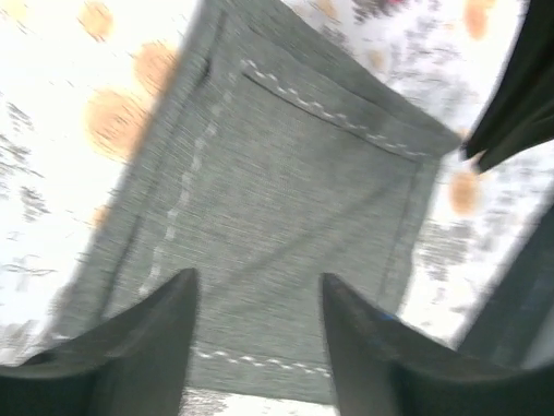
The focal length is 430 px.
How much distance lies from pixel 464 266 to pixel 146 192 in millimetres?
324

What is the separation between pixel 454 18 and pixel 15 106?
37.7cm

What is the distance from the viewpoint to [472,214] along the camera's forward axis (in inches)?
16.93

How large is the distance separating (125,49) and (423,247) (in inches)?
11.38

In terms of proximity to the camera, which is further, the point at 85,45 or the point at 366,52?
the point at 366,52

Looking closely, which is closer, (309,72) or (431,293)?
(309,72)

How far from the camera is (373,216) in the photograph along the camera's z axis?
1.115ft

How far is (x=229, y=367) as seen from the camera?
0.873ft

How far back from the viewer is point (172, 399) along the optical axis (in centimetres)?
10.6

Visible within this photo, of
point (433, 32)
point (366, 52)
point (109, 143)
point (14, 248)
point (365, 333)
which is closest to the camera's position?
point (365, 333)

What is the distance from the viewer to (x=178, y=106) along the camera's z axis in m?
0.253

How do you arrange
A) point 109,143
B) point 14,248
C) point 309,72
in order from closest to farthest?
point 14,248, point 109,143, point 309,72

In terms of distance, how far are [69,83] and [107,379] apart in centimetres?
19.9

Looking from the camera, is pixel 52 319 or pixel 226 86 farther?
pixel 226 86

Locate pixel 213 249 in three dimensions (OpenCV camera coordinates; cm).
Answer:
(-3.9, 2.5, 26.1)

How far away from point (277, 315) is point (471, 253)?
0.241 metres

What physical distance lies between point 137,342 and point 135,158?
17.3 centimetres

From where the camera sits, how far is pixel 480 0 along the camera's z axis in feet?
1.419

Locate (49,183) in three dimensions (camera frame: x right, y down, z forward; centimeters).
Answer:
(-11.6, -1.2, 21.4)

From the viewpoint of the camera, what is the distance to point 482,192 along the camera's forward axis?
43.8cm

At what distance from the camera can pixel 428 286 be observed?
15.38 inches

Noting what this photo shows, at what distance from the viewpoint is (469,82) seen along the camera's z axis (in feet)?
1.390

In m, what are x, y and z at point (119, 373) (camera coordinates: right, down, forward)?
(-0.026, 0.027, 0.067)
